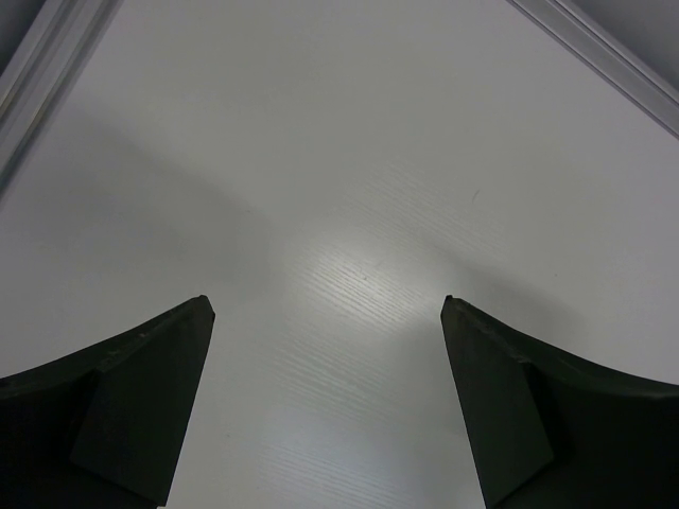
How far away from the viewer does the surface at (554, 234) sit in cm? 41.9 cm
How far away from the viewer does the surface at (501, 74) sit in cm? 39.3 cm
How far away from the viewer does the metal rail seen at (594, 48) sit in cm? 41.7 cm
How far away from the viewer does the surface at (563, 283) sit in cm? 42.6 cm
